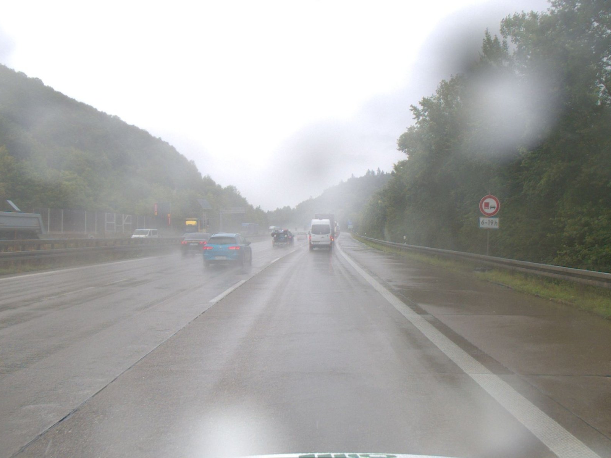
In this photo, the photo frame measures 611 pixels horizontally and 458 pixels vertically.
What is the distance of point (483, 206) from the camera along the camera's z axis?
22.8 m

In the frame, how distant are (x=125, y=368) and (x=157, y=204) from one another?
43.4m

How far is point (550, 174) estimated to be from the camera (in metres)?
23.9

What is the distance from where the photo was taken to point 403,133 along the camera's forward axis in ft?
164

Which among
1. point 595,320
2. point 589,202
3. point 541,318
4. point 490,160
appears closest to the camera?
point 595,320

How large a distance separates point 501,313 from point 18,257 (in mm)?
18086

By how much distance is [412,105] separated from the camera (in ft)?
161

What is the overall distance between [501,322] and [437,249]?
345 cm

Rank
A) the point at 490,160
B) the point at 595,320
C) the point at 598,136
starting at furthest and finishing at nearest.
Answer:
1. the point at 490,160
2. the point at 598,136
3. the point at 595,320

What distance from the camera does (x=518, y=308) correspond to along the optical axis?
73.3ft

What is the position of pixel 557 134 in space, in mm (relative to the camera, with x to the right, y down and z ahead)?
(9222, -3294, 22376)

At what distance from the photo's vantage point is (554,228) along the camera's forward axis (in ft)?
82.9

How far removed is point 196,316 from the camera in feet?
36.5

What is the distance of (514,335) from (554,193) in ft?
20.8

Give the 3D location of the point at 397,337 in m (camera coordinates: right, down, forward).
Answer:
(1.37, 1.53, 9.11)

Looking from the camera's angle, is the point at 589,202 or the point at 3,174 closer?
the point at 3,174

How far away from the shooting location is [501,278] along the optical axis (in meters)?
22.7

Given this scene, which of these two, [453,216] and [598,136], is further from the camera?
[453,216]

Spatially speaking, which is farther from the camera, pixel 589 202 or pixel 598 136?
pixel 589 202

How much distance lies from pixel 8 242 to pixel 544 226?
2148 centimetres

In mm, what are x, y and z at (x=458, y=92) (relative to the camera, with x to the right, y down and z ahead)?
(10898, -9252, 43772)

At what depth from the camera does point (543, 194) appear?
21.7 m

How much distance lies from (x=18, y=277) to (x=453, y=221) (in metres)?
16.5
